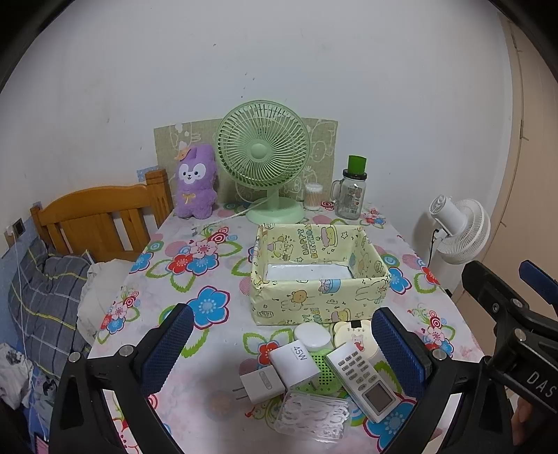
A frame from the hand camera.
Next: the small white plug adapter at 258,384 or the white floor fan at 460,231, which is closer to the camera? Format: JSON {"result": "small white plug adapter"}
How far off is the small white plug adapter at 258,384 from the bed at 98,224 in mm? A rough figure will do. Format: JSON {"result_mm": 886}
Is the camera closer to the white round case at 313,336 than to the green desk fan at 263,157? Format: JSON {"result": true}
